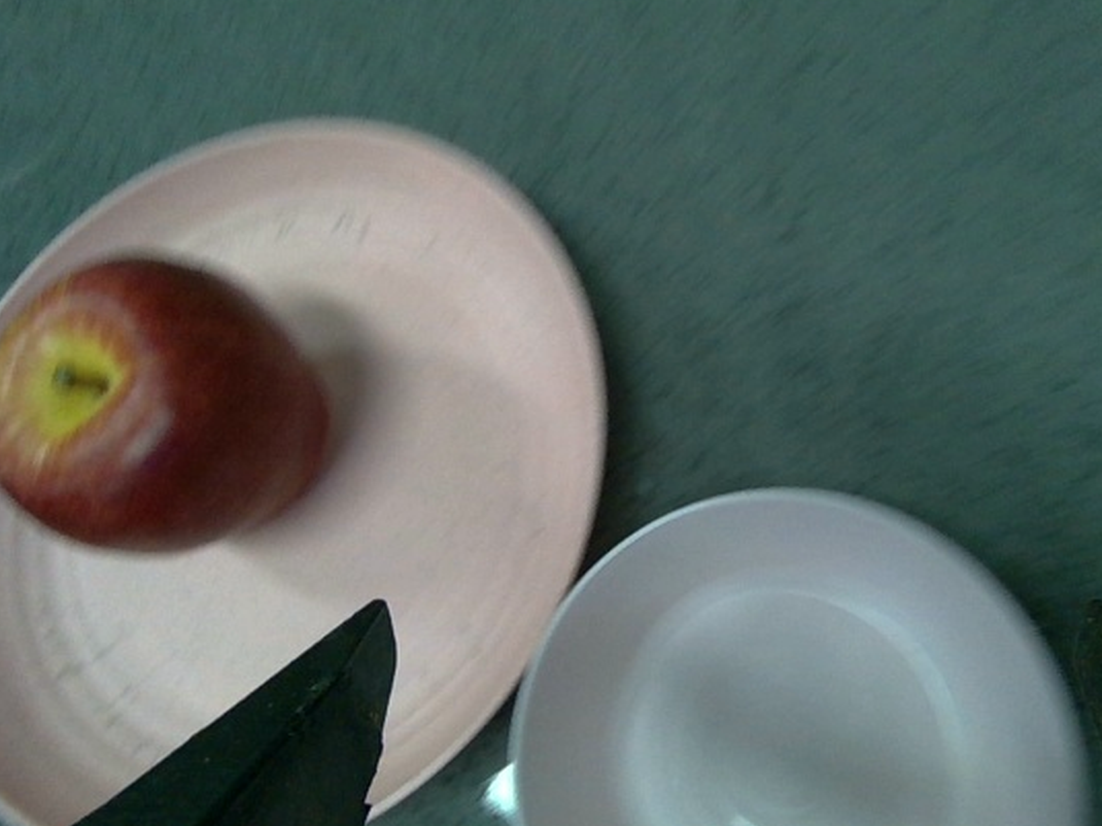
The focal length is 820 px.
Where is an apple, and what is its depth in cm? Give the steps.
Location: (147, 404)
Opposite edges: (165, 262), (165, 551)
Span in pixels = 551 - 262 = 289 px
True span: about 7.4 cm
Distance = focal length * true span / span in pixels = 820 * 7.4 / 289 = 21.0 cm
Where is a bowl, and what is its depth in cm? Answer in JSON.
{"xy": [796, 726], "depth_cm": 22.0}
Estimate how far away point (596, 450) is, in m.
0.226
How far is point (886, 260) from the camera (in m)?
0.255
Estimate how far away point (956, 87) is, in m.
0.268
